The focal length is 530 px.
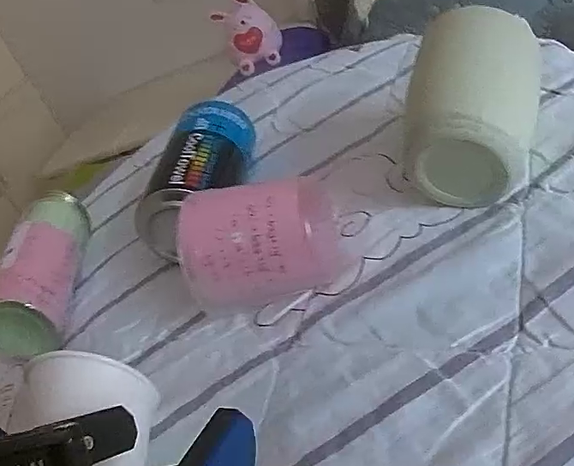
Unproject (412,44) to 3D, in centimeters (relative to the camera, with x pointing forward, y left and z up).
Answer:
(44.6, -10.5, 17.1)

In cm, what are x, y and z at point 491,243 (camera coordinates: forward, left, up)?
(23.6, -9.6, -0.4)

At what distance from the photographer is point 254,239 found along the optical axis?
24.9 cm

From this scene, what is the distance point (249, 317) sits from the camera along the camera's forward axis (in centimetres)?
28.2

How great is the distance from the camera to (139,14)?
157.1 cm

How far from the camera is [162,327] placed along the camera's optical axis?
313 mm

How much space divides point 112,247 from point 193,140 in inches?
5.01

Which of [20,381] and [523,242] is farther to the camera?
[20,381]

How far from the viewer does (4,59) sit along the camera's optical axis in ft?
6.15

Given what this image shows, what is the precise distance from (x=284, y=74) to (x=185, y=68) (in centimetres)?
125.3

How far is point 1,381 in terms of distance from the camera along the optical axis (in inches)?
14.42

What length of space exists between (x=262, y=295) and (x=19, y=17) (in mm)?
2015

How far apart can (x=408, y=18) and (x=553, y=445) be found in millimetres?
849

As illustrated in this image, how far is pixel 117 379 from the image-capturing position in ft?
0.74

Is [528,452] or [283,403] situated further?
[283,403]

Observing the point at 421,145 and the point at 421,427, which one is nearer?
the point at 421,427

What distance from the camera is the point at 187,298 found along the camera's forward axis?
32.3 cm

